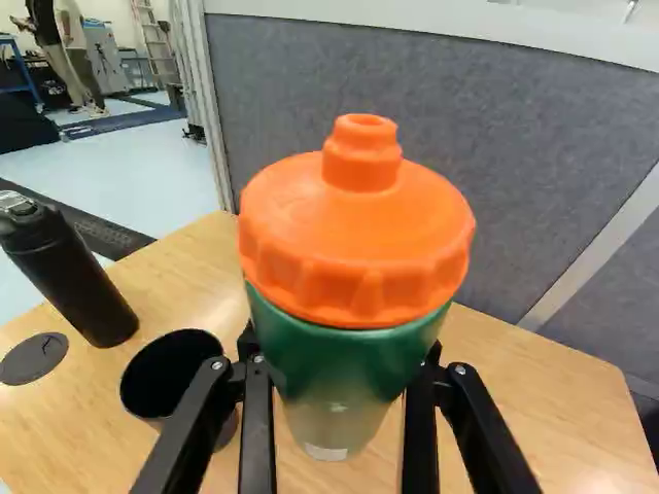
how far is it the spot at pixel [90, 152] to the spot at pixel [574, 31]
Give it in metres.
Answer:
3.991 metres
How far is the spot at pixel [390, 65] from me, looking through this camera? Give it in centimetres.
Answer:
I'd estimate 40.8 centimetres.
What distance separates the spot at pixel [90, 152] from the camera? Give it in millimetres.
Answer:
It's about 2670 millimetres away.
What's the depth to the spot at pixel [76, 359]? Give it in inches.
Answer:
Looks like 15.2 inches.
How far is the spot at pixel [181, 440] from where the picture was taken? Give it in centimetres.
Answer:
Looks like 8.6 centimetres.
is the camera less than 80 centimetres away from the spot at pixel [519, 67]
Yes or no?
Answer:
yes
